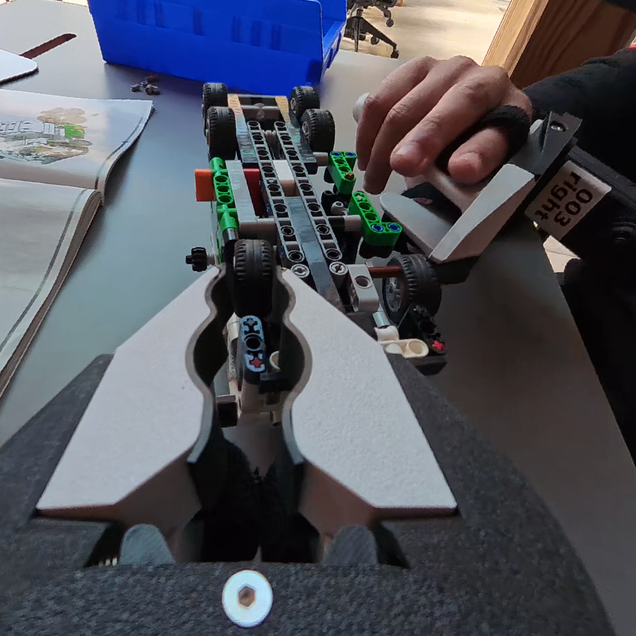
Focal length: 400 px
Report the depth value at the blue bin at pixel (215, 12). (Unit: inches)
17
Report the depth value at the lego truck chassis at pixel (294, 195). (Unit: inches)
8
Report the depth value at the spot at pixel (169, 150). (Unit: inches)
14
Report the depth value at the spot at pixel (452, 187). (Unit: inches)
8
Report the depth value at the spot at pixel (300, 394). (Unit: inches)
3
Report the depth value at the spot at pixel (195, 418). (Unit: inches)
3
